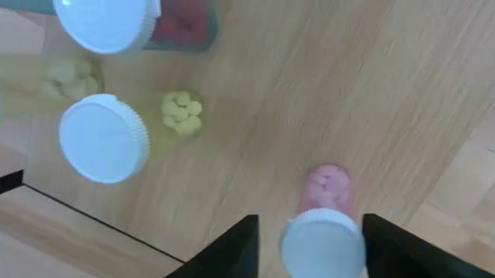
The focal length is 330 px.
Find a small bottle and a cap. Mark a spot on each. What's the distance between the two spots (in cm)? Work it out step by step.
Small bottle: at (115, 26), depth ≈ 8.6 cm
Cap: at (104, 142), depth ≈ 9.8 cm
Difference in the image plane ≈ 3.1 cm
Depth difference = 9.8 − 8.6 = 1.2 cm
Distance = √(difference in the image plane² + depth difference²) = √(3.1² + 1.2²) = 3.3 cm
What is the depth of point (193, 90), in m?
0.151
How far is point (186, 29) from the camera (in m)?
0.112
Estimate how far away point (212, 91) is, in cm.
15.0
